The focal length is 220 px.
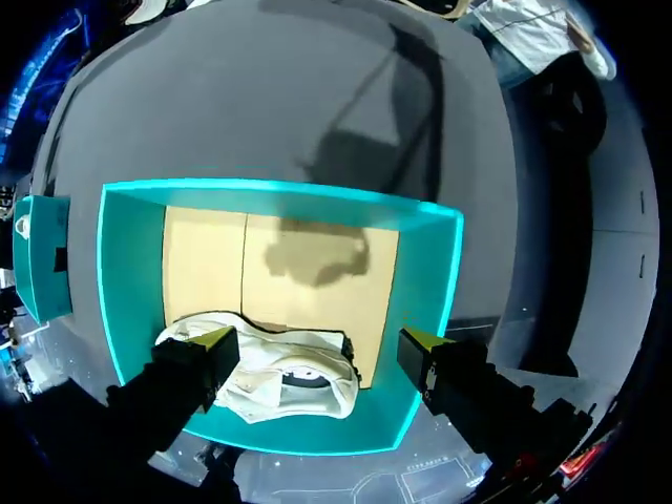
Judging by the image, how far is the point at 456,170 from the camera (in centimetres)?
31.5

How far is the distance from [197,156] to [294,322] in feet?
0.962

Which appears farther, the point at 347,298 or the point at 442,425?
the point at 442,425

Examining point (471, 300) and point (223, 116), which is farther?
point (471, 300)

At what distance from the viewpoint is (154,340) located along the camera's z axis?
0.251m

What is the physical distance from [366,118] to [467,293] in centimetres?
33.9

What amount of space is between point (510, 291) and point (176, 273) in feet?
2.037

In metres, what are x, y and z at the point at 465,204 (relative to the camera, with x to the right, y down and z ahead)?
(0.232, -0.080, 0.320)

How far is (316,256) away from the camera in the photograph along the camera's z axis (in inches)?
11.80

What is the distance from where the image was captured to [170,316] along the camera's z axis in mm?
284

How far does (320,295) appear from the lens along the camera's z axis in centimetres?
30.4

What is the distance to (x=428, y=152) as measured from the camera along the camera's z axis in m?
0.309

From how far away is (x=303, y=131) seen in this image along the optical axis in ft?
0.953

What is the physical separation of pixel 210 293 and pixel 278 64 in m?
0.395

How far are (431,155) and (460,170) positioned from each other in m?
0.062

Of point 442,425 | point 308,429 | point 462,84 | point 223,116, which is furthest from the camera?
point 442,425

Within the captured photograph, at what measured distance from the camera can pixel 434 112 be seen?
1.003 ft

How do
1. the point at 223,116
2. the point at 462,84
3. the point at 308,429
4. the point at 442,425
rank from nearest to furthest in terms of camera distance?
1. the point at 308,429
2. the point at 223,116
3. the point at 462,84
4. the point at 442,425

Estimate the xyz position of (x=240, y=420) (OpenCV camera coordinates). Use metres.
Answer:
(-0.118, 0.227, 0.217)

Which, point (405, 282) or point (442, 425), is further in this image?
point (442, 425)

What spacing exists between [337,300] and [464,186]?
0.935 feet

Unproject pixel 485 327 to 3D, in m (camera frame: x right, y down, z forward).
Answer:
(0.313, 0.151, 0.345)

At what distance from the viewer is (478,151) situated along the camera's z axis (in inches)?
12.49
